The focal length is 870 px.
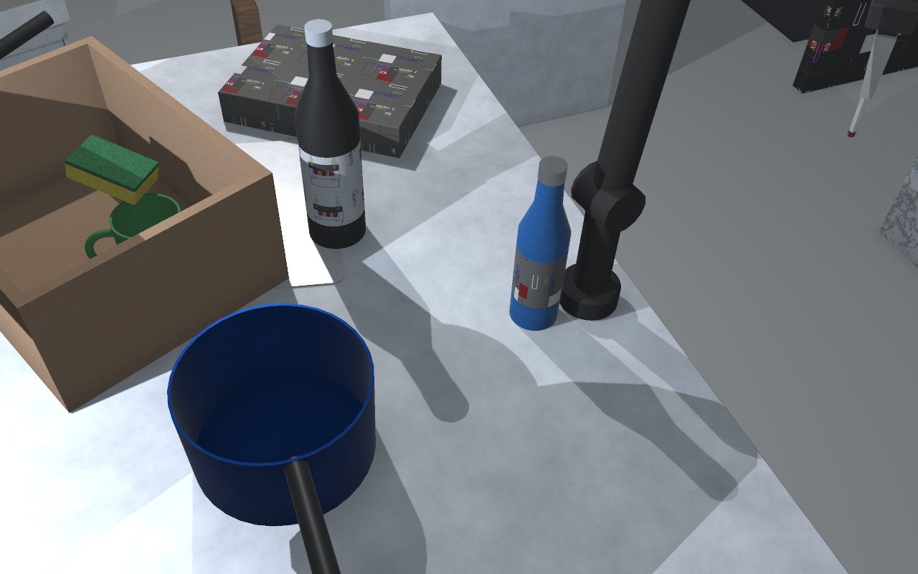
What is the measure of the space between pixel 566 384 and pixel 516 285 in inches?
5.08

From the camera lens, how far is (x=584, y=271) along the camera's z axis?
1.040m

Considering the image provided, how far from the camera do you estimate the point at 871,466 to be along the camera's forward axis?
1933 mm

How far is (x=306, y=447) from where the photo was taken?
0.933 metres

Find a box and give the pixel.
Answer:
[363,69]

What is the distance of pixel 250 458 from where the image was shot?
92.1cm

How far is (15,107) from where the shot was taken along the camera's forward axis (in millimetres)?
1137

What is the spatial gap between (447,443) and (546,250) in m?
0.237

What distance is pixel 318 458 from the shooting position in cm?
80.7

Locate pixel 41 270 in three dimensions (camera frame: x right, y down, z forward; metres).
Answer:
(-0.527, -0.021, 1.101)

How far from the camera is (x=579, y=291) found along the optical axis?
1.062m

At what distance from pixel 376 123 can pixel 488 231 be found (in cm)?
23.6

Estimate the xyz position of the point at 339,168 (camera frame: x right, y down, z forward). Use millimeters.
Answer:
(-144, -143, 1055)

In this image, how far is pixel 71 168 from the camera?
3.434ft

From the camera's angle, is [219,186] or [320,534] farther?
[219,186]

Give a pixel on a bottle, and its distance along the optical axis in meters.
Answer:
(541, 251), 0.967 meters

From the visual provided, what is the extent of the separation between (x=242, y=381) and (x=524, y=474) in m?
0.332

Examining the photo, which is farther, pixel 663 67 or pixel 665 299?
pixel 665 299

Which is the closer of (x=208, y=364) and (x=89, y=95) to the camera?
(x=208, y=364)
